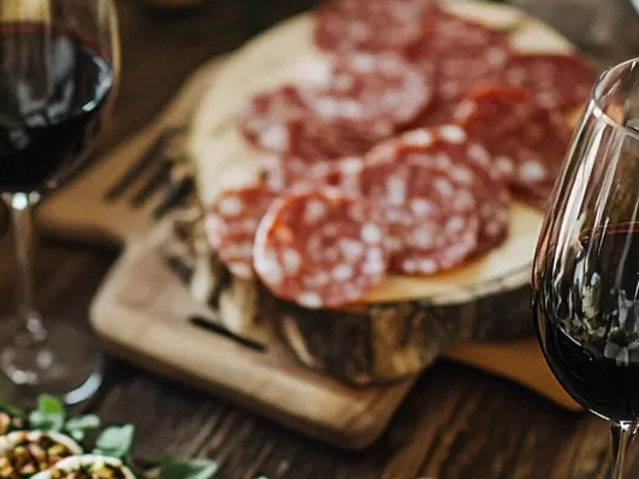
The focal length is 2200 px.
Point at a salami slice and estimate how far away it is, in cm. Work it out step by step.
Position in the image: (433, 199)
Edge pixels: (412, 131), (456, 265)
Size in pixels = sqrt((456 - 412)^2 + (265 - 131)^2) = 141 px
Actual size: about 6.3 cm
Distance = focal length * actual size / size in pixels = 2200 * 6.3 / 141 = 98.3 cm
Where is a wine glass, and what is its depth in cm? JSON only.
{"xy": [19, 82], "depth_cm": 90.6}
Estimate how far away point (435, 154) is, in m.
1.014
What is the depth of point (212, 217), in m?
1.012
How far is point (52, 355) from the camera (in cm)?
101.2
